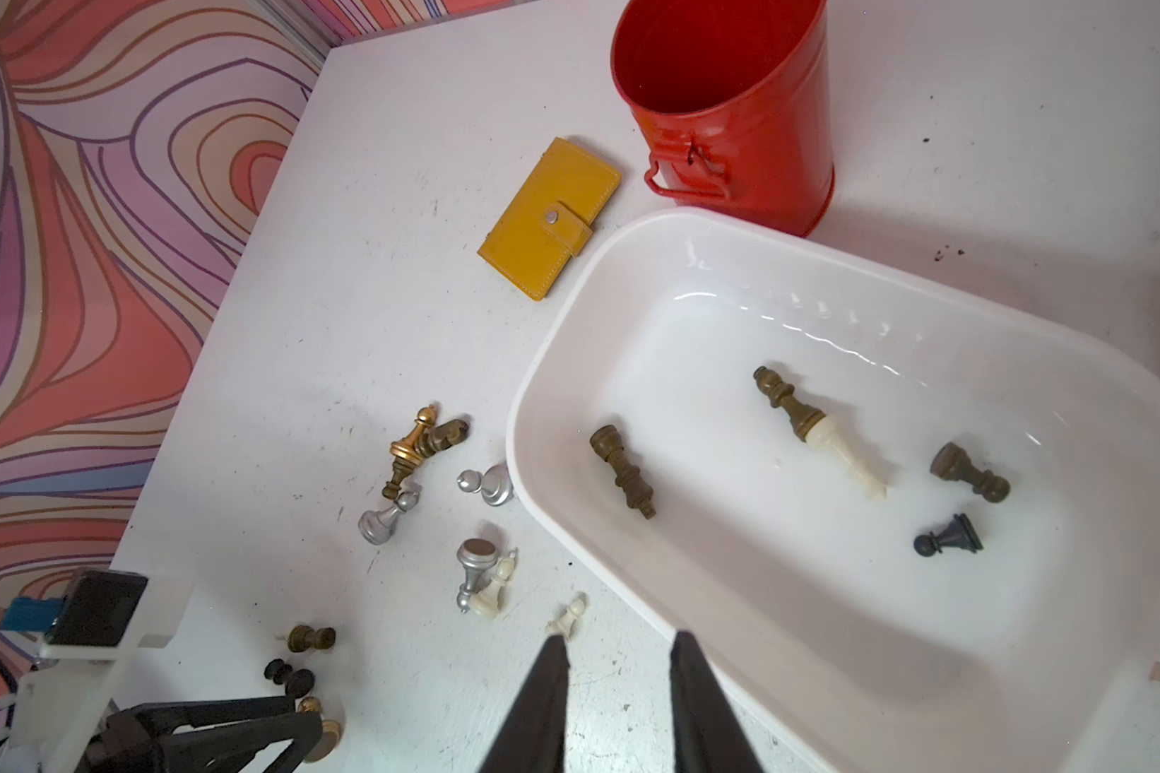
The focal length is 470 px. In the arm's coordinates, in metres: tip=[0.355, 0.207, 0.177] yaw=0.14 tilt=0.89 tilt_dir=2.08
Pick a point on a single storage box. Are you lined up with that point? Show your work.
Single storage box: at (811, 624)
Spot straight below the gripper: (756, 606)
Error right in the picture ≈ 0.026 m
Error up in the picture ≈ -0.007 m
Picture right, in the arm's axes = (cos(yaw), sin(yaw)) = (cos(0.14), sin(0.14)) = (0.990, 0.140)
Picture up, in the arm's axes = (-sin(yaw), cos(yaw)) = (-0.140, 0.990)
Move = error right × picture right + error up × picture up = 0.026 × (0.990, 0.140) + (-0.007) × (-0.140, 0.990) = (0.027, -0.003) m
Target = tip + move = (0.355, 0.207) + (0.027, -0.003) = (0.382, 0.204) m
Distance to move = √(0.027² + (-0.003)²) = 0.027 m
Lined up (within 0.02 m)? 0.027 ≥ 0.02, so no
